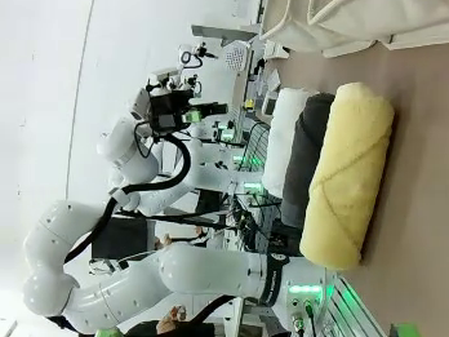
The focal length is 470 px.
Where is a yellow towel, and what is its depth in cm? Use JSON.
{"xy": [349, 172], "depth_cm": 54.4}
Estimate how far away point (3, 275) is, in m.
4.173
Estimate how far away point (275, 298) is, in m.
1.139
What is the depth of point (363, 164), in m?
0.537
